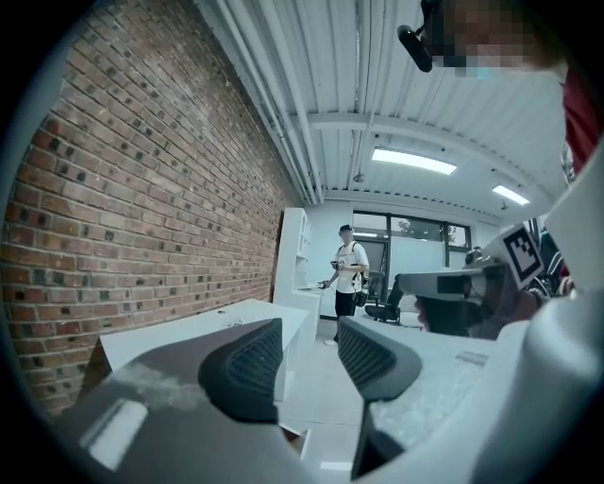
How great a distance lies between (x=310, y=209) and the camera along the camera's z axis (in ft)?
10.67

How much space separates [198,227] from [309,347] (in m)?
1.80

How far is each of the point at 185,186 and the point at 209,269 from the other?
1.744 ft

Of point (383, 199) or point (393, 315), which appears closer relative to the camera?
point (393, 315)

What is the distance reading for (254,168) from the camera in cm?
122.6

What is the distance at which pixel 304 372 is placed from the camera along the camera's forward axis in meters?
1.15

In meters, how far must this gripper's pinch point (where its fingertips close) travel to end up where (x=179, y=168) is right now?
0.91

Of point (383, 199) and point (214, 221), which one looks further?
point (383, 199)

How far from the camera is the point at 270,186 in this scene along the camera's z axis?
1.59 metres

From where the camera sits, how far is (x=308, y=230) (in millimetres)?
2485

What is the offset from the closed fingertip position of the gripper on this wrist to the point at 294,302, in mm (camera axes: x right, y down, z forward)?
(-133, 665, 1604)

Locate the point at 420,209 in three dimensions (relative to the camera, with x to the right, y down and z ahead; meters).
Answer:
(2.697, -0.831, 2.744)

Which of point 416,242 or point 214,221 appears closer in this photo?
point 214,221

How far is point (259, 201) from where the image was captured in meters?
1.39

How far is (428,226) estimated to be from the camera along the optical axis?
9.579 feet

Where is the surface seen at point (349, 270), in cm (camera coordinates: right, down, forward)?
(55.8, 32.4, 171.8)

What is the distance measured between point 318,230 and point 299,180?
1.20 m

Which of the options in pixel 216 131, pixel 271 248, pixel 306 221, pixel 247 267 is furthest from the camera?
pixel 306 221

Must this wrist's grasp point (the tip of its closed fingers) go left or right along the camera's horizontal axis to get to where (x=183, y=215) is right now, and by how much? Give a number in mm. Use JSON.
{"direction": "left", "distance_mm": 661}

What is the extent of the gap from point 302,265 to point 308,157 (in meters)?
1.72

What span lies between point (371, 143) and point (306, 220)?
1.52 m

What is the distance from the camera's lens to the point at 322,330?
223.3 cm

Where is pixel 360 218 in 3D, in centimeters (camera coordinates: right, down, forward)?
(135.5, -63.0, 328.1)

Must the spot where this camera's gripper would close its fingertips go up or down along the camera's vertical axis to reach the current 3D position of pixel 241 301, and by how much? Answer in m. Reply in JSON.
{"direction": "down", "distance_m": 0.464}

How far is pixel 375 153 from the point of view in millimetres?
1426

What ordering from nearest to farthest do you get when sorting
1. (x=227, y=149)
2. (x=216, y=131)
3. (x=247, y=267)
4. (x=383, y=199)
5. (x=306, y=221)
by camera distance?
1. (x=216, y=131)
2. (x=227, y=149)
3. (x=247, y=267)
4. (x=306, y=221)
5. (x=383, y=199)

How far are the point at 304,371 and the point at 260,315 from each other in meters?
0.86
